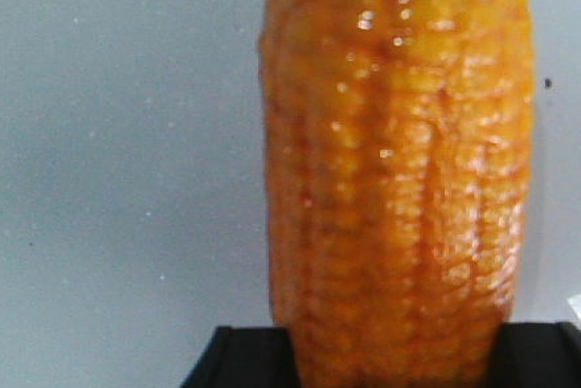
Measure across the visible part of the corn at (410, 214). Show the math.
Real size ≈ 4.0 cm
Endpoints: (269, 214), (524, 214)
Size in the image = 524 − 269 = 255 px
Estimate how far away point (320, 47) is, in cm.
8.6
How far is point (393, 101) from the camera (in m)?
0.085
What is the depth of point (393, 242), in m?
0.092
